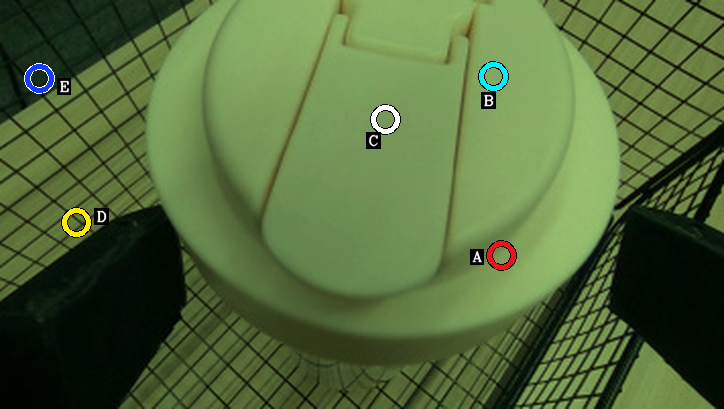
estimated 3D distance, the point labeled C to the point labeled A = 2.6 centimetres
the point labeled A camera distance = 6.5 centimetres
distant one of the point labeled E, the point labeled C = the point labeled E
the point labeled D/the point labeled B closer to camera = the point labeled B
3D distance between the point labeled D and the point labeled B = 27.0 centimetres
